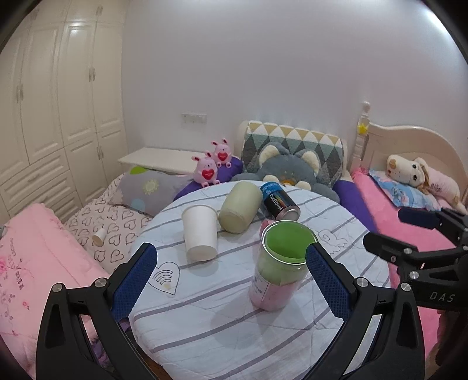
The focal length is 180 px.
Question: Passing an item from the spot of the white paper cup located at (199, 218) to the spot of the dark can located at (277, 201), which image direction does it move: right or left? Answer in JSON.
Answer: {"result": "right"}

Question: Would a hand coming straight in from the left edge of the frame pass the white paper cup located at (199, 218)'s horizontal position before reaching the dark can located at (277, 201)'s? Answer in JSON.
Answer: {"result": "yes"}

